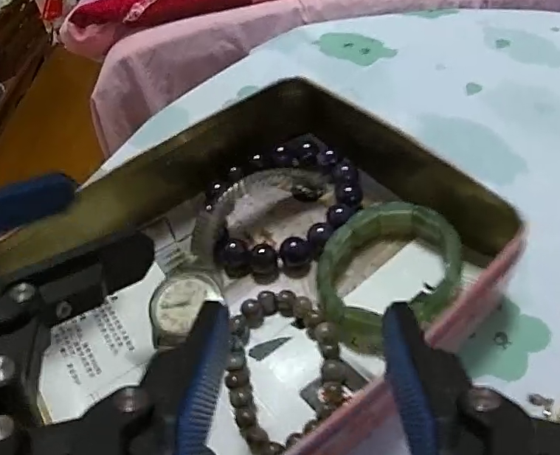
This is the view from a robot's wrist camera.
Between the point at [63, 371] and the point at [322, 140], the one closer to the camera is the point at [63, 371].
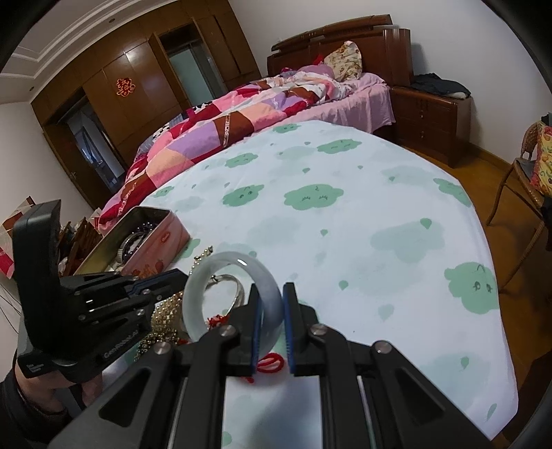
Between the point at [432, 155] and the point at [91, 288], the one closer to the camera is the point at [91, 288].
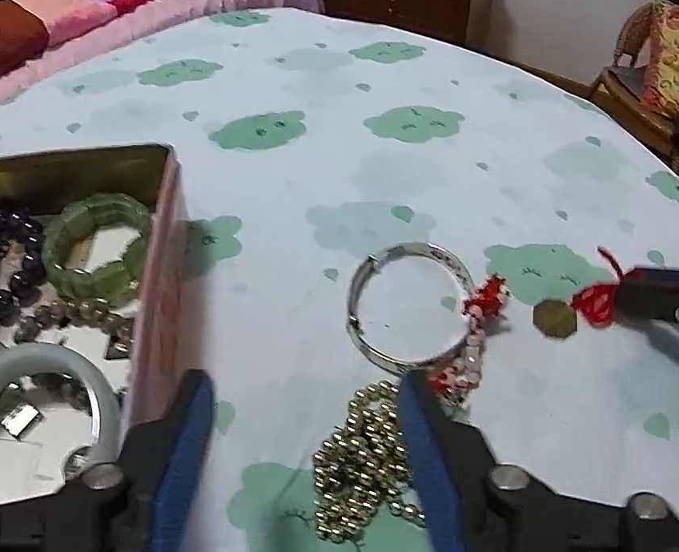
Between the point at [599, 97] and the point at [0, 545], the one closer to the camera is the point at [0, 545].
